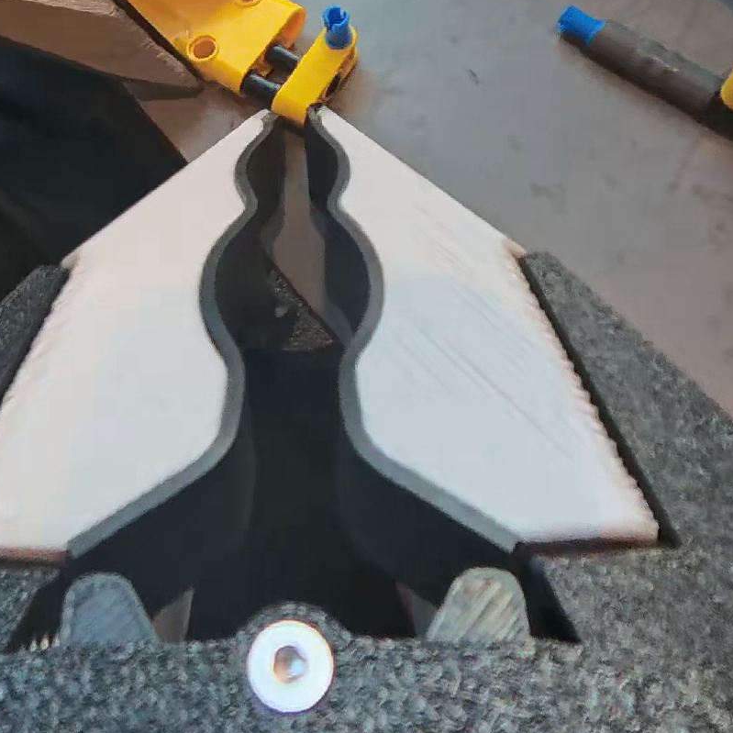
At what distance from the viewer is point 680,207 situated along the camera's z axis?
136 mm

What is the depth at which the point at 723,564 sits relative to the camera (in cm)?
7.1

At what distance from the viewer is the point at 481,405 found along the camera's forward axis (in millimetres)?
81

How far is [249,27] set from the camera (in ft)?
0.459

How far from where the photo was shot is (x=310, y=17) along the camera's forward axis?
149 millimetres

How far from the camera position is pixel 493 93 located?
143 mm

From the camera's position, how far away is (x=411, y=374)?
0.272 ft

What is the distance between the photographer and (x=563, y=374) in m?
0.085

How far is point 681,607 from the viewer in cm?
6.8
